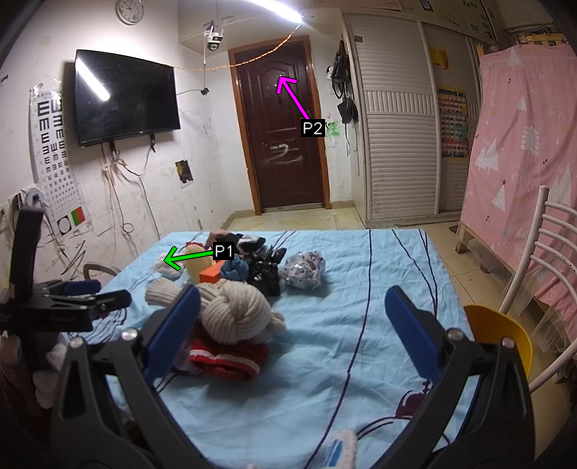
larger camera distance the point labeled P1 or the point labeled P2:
the point labeled P2
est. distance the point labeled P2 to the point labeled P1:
2.41 m
